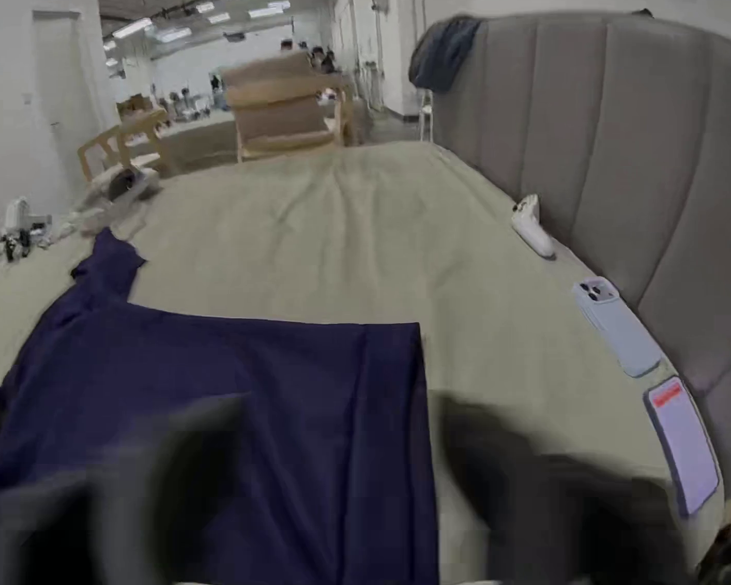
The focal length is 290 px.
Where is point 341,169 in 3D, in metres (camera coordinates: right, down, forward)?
(-0.056, -0.304, 0.684)

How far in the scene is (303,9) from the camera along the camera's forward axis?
4563 millimetres

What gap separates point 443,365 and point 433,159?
2.032 ft

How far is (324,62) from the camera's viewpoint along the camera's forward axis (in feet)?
15.875

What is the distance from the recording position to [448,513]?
17.7 cm

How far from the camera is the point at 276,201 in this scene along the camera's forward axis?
0.556 meters

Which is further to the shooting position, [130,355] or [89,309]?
[89,309]

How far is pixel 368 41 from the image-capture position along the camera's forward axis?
11.774ft

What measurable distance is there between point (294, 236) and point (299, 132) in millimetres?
943

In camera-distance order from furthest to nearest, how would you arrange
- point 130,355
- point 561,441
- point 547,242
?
point 547,242
point 130,355
point 561,441

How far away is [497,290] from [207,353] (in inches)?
13.41

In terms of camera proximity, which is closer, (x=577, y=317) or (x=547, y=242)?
(x=577, y=317)

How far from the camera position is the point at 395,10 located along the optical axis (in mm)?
2256

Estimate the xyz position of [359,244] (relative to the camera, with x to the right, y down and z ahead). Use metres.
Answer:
(-0.009, -0.069, 0.427)

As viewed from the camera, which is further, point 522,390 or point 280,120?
point 280,120

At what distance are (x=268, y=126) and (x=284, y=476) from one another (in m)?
1.303

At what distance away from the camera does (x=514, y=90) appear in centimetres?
42.0

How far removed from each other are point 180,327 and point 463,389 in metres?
0.311

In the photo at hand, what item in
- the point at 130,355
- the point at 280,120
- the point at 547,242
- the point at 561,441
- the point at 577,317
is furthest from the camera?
the point at 280,120

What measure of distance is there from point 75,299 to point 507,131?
0.849m

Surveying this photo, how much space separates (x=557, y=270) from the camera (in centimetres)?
37.4

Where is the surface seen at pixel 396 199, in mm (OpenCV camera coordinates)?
(61, -175, 538)

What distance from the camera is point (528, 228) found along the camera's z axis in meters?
0.419
